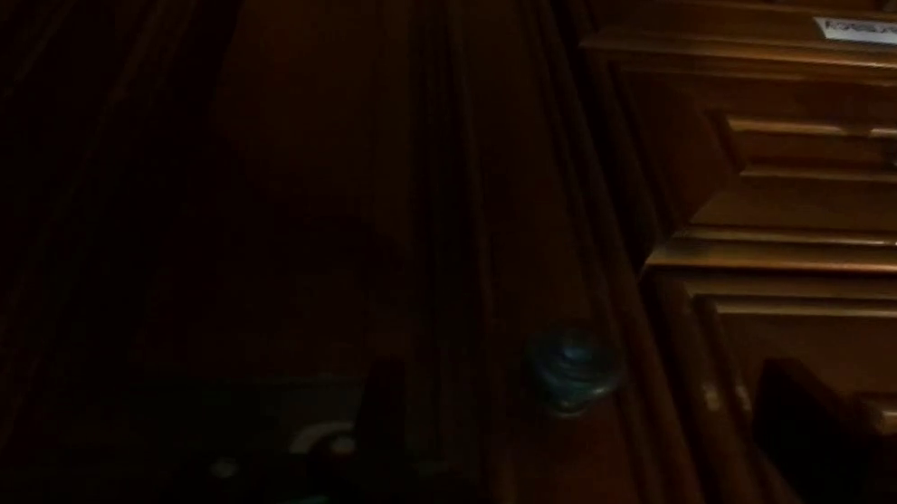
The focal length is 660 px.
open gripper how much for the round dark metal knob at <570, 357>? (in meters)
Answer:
0.025 meters
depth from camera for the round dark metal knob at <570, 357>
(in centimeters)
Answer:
18.4 centimeters
